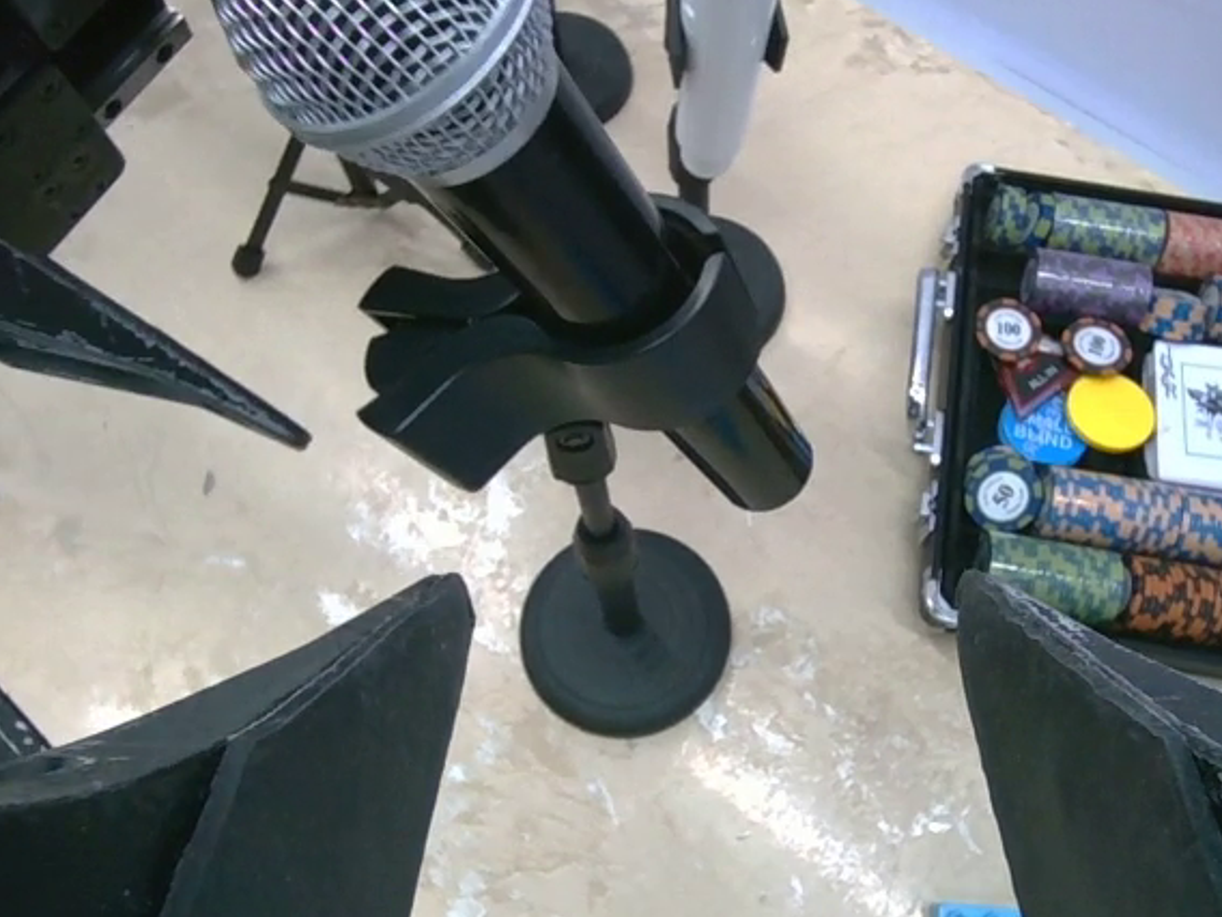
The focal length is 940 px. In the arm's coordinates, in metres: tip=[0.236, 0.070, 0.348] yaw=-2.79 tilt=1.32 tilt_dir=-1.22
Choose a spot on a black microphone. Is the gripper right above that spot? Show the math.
Black microphone: at (394, 50)
Going straight down, the gripper lands at: (708, 881)
Offset right in the picture ≈ -0.048 m
Offset up in the picture ≈ 0.077 m
Picture right, in the arm's axes = (cos(yaw), sin(yaw)) = (cos(-2.79), sin(-2.79)) = (-0.939, -0.344)
Picture up, in the arm's axes = (-sin(yaw), cos(yaw)) = (0.344, -0.939)
Move = offset right × picture right + offset up × picture up = -0.048 × (-0.939, -0.344) + 0.077 × (0.344, -0.939) = (0.072, -0.056) m
New position = tip + move = (0.236, 0.070) + (0.072, -0.056) = (0.308, 0.014) m
Length of the move = √(0.072² + (-0.056)²) = 0.091 m
Lined up (within 0.02 m)? 0.091 ≥ 0.02, so no
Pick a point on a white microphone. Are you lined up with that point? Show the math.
White microphone: at (723, 16)
Going straight down, the gripper lands at: (708, 881)
Offset right in the picture ≈ 0.005 m
Offset up in the picture ≈ 0.242 m
Picture right, in the arm's axes = (cos(yaw), sin(yaw)) = (cos(-2.79), sin(-2.79)) = (-0.939, -0.344)
Picture up, in the arm's axes = (-sin(yaw), cos(yaw)) = (0.344, -0.939)
Move = offset right × picture right + offset up × picture up = 0.005 × (-0.939, -0.344) + 0.242 × (0.344, -0.939) = (0.079, -0.229) m
New position = tip + move = (0.236, 0.070) + (0.079, -0.229) = (0.315, -0.159) m
Length of the move = √(0.079² + (-0.229)²) = 0.242 m
Lined up (within 0.02 m)? 0.242 ≥ 0.02, so no
